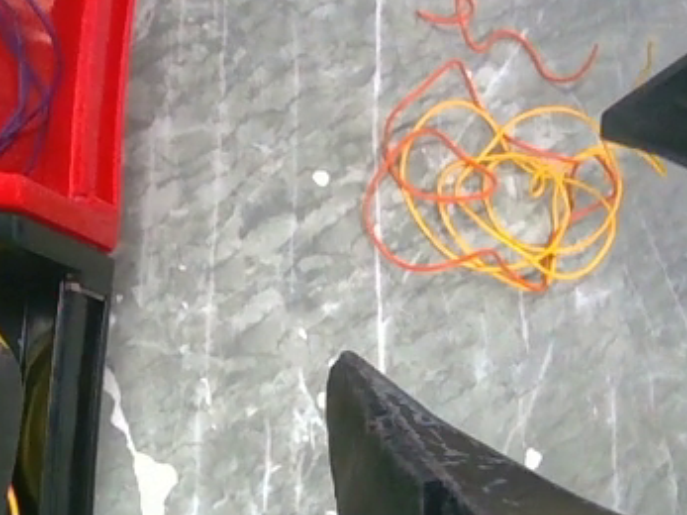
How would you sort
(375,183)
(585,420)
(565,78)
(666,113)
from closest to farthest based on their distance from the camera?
(666,113) < (375,183) < (585,420) < (565,78)

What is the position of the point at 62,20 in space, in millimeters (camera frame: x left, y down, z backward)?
(106, -89, -310)

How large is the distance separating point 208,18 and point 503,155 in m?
0.16

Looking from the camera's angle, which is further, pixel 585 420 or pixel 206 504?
pixel 585 420

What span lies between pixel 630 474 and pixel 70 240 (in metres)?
0.30

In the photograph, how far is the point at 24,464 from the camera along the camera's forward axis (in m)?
0.27

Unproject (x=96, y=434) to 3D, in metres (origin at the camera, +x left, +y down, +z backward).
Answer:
(0.084, 0.060, -0.281)

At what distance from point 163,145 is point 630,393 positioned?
0.836 ft

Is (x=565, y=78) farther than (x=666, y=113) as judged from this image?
Yes

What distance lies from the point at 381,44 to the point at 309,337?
0.14 m

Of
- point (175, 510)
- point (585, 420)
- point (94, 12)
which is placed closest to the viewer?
point (94, 12)

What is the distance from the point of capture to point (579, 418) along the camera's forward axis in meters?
0.42

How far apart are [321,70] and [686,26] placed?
22.8cm

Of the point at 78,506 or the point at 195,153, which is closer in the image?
the point at 78,506

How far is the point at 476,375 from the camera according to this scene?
0.40 meters

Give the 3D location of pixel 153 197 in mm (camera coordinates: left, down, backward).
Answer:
(77, -24, -339)

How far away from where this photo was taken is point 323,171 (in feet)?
1.24

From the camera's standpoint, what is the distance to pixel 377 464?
0.11 meters

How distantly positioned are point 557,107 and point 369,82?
0.11 m

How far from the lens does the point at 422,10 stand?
1.368 ft

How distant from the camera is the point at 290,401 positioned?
0.35 meters

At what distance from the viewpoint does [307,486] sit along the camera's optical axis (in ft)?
1.15

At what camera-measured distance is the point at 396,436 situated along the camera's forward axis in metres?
0.11
